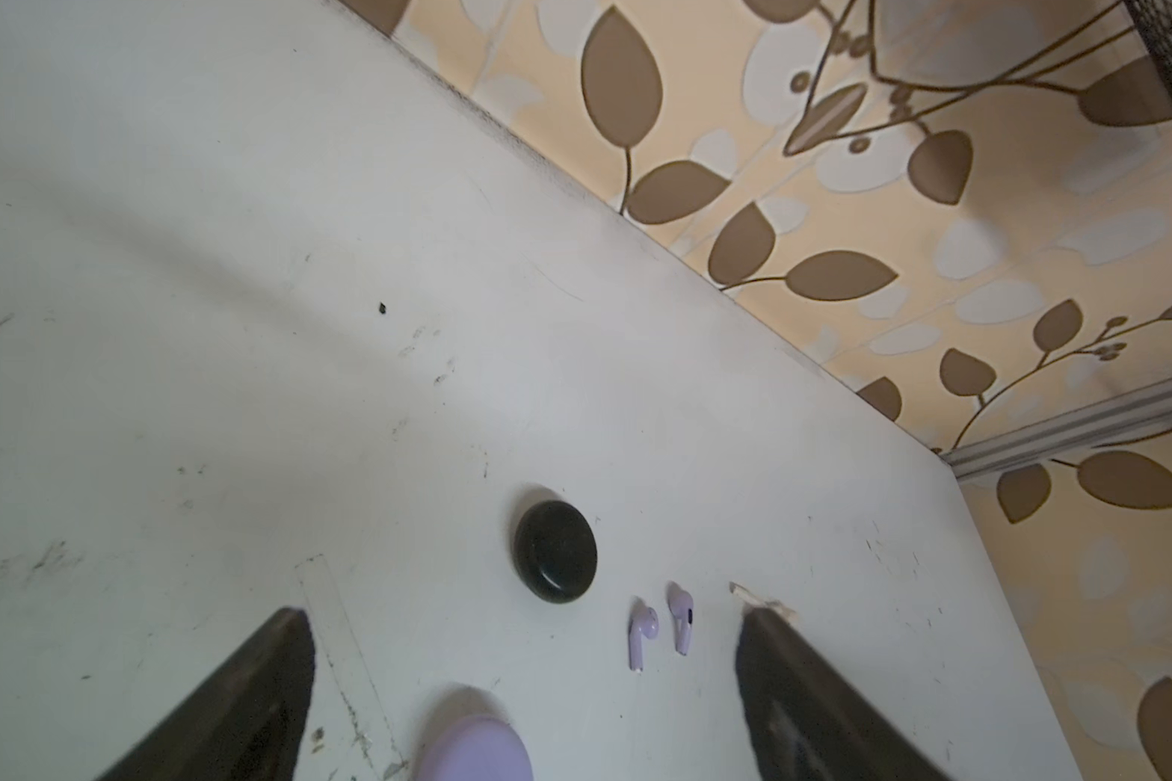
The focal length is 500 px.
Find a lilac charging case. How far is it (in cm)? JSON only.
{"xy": [477, 759], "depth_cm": 19.5}
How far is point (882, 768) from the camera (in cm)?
6.2
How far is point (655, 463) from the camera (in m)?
0.368
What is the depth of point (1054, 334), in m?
0.596
